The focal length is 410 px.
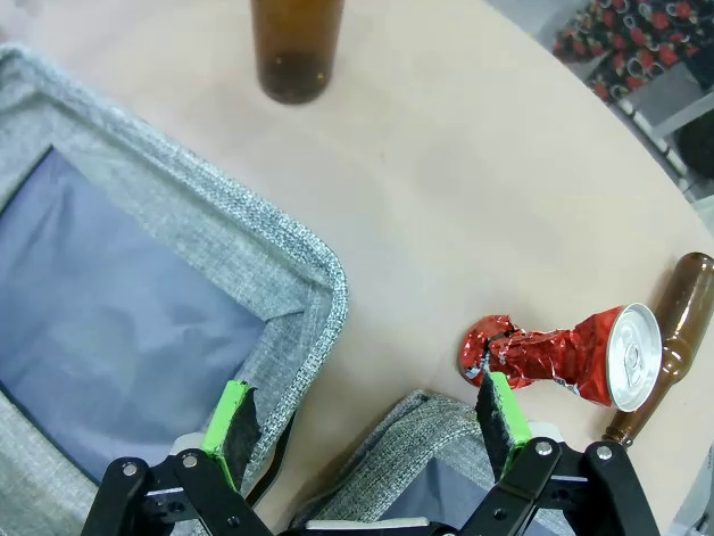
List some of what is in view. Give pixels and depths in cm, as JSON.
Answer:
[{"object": "Can basket", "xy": [407, 422], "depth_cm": 21.0}, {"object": "crushed red can", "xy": [556, 355], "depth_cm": 18.6}]

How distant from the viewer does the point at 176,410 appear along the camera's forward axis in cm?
22.9

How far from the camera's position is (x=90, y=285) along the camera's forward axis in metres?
0.232

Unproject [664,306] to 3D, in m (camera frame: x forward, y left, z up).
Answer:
(0.281, -0.261, -0.031)

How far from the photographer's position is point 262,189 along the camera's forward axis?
266mm

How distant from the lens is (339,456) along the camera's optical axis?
246mm

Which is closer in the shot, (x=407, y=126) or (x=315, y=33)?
(x=315, y=33)

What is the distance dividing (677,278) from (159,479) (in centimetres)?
38.4

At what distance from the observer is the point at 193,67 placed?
0.894ft

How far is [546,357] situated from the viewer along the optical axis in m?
0.193

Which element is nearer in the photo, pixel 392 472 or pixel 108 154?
pixel 392 472

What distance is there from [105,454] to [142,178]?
0.181 meters

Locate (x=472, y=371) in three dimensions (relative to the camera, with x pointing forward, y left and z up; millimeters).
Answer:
(252, -74, -66)

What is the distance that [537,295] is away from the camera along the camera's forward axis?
0.283m

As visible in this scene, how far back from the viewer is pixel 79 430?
0.703ft

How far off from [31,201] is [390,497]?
30.0 centimetres

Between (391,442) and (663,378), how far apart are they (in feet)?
0.740

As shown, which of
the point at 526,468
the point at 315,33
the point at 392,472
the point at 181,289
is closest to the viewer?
the point at 526,468
